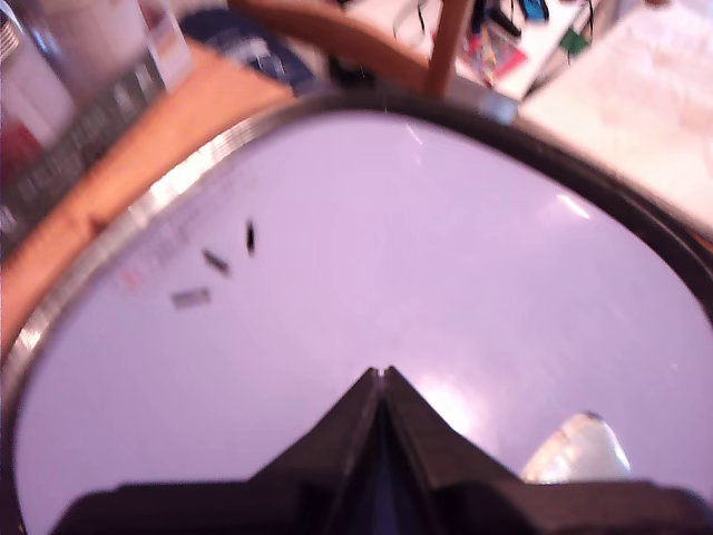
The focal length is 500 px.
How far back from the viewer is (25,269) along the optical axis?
0.39 metres

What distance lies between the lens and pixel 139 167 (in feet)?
1.40

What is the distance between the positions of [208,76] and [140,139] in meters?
0.09

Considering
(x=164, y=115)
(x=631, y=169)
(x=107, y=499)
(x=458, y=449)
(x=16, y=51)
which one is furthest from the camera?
(x=631, y=169)

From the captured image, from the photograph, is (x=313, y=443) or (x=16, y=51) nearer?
(x=313, y=443)

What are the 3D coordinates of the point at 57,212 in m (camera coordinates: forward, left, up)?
(0.406, 0.243, 0.042)

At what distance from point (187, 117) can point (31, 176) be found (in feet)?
0.44

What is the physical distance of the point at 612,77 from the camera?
82.6cm

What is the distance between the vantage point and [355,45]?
2.181 ft

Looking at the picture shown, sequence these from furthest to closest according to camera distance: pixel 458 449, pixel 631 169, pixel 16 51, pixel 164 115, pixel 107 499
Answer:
pixel 631 169
pixel 164 115
pixel 16 51
pixel 458 449
pixel 107 499

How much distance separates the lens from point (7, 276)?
382 mm

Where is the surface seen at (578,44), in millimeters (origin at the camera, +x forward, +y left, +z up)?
(1181, -508, 515)

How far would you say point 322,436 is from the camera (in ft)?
0.31

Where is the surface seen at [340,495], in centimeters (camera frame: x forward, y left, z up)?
(7.8, 0.3, -3.5)

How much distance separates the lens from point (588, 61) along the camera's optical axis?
84.0cm

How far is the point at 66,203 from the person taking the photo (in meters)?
0.41

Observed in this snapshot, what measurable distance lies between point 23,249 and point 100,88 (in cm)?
13.8

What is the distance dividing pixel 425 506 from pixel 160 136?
0.43 meters

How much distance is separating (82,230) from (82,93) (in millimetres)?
105

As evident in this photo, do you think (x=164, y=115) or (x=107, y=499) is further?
(x=164, y=115)

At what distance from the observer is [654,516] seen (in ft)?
0.17

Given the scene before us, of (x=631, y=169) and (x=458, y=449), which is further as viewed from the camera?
(x=631, y=169)
